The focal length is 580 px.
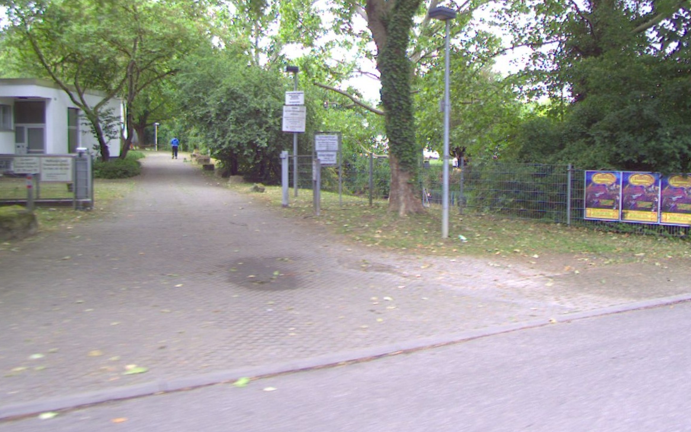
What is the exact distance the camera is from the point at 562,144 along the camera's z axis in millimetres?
13738

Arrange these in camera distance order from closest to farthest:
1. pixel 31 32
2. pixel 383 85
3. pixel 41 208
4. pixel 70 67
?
pixel 383 85, pixel 41 208, pixel 31 32, pixel 70 67

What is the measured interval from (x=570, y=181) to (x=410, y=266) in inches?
254

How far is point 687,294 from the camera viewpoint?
753 cm

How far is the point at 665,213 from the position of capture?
12065mm

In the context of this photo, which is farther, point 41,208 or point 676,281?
point 41,208

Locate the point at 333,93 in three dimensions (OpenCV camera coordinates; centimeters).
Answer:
(-68, -661, 3238)

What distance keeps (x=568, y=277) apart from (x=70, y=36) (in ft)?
79.4

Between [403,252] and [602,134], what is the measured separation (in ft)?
22.1

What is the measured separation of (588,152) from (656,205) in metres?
1.65

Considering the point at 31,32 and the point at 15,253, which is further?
the point at 31,32

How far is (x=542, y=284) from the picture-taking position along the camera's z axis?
25.2 ft

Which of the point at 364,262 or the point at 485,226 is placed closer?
the point at 364,262

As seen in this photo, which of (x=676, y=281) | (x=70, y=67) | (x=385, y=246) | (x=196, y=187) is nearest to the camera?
(x=676, y=281)

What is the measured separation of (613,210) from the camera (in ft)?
41.2

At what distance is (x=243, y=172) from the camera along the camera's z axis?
26.1 m

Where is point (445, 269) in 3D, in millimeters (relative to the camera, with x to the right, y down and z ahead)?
(1386, 705, 8345)

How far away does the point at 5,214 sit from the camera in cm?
970

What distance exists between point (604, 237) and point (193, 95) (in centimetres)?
1850

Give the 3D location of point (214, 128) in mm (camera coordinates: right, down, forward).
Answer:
(-5214, -3337, 22693)

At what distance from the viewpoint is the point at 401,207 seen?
12.7 meters

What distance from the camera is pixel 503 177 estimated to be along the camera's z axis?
575 inches

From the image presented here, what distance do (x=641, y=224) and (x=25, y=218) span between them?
1202 centimetres
